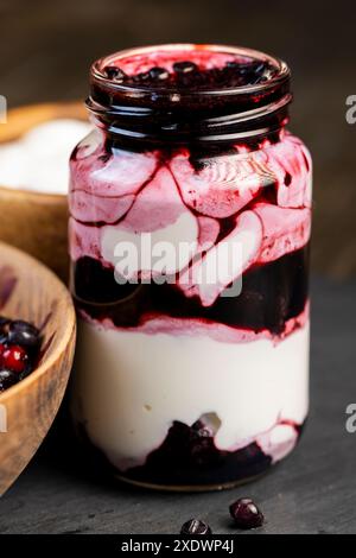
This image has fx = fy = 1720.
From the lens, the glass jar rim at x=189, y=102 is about 0.495 m away.
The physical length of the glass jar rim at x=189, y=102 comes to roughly 0.059 m.
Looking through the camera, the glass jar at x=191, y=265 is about 0.507 m away.
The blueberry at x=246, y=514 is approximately 0.009 m in width.
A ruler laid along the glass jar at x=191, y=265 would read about 0.134 m.
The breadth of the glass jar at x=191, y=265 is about 0.070 m.
